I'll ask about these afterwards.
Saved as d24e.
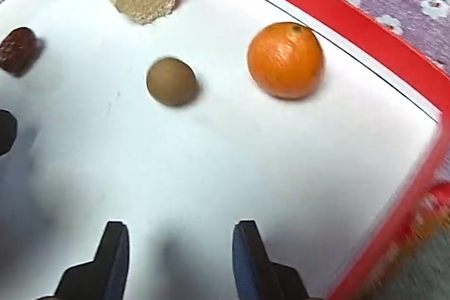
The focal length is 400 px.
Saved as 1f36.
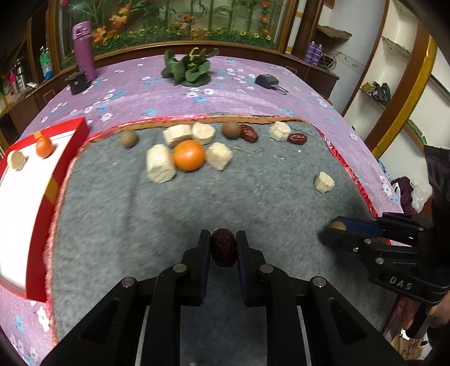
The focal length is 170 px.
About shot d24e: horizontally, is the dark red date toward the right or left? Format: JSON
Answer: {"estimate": "left"}
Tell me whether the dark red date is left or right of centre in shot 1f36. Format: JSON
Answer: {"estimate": "right"}
